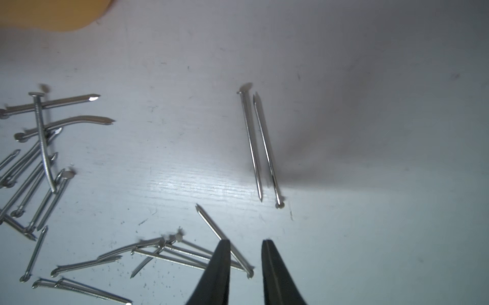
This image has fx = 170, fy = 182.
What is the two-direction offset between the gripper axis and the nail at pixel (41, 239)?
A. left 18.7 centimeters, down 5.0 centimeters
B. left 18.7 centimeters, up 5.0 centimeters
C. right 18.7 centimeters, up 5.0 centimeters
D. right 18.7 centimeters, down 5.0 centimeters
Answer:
A
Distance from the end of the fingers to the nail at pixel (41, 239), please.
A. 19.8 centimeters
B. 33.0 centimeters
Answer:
A
